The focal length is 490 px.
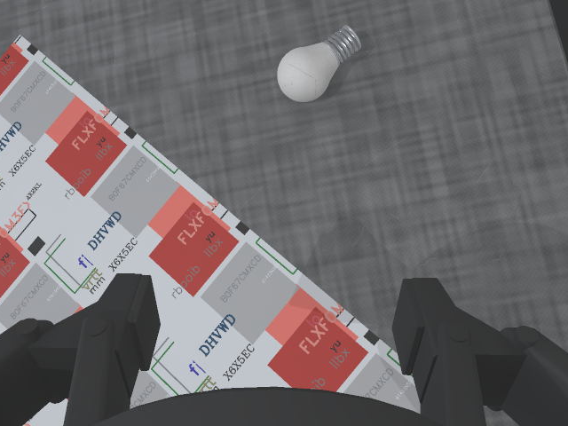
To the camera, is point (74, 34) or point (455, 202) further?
point (74, 34)

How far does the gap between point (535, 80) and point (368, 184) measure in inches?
3.66

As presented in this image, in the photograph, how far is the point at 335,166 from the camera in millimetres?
243

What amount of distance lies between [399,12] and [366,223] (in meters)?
0.109

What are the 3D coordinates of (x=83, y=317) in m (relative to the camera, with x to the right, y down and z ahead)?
(-0.046, 0.024, 0.112)

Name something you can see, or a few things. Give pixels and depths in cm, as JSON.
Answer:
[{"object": "bulb", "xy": [315, 65], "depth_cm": 22.6}]

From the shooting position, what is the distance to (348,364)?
0.750 feet

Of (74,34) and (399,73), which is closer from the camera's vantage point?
(399,73)

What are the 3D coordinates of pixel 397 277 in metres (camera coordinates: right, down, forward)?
(0.053, 0.030, 0.231)

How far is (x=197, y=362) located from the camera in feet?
0.782

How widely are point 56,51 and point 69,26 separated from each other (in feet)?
0.053

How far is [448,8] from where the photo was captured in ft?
0.808

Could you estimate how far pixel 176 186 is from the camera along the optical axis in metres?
0.253

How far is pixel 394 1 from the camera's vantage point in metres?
0.251

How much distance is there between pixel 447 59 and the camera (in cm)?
24.3

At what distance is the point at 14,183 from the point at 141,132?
3.05 inches

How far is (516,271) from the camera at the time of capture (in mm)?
225

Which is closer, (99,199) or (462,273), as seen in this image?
(462,273)
